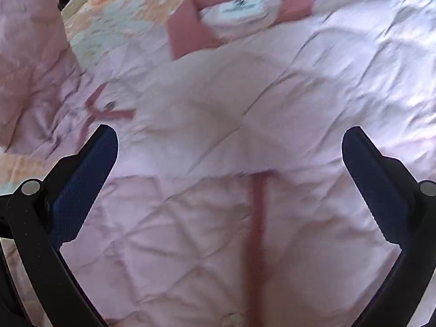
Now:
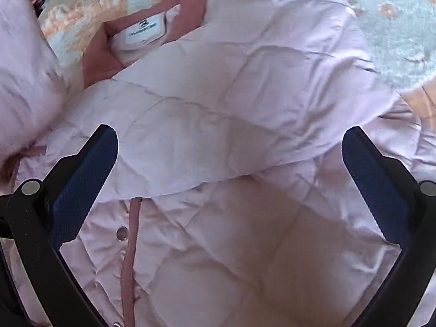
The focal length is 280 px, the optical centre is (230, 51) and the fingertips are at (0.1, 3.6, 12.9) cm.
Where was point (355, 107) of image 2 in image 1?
out of view
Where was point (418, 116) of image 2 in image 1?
out of view
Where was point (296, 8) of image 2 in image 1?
[412, 12]
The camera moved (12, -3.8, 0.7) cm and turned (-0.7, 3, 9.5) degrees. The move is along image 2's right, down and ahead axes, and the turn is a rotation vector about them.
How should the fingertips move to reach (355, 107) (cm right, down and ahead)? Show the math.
Match in image 1: out of view, so can't triangulate
Estimated depth ≈ 19.2 cm
Right of the camera ≈ 9.4 cm
Down from the camera ≈ 4.2 cm
Offset = (right, down, depth) - fingertips = (9.4, 4.2, 19.2) - (0.1, 3.6, 12.9) = (9.3, 0.6, 6.3) cm
Would the fingertips close on that exact spot? no
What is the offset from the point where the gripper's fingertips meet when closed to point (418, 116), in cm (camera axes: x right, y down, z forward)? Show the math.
Match in image 1: out of view, so can't triangulate
Estimated depth ≈ 17.7 cm
Right of the camera ≈ 14.6 cm
Down from the camera ≈ 5.1 cm
Offset = (right, down, depth) - fingertips = (14.6, 5.1, 17.7) - (0.1, 3.6, 12.9) = (14.5, 1.5, 4.8) cm
Would the fingertips close on that exact spot? no
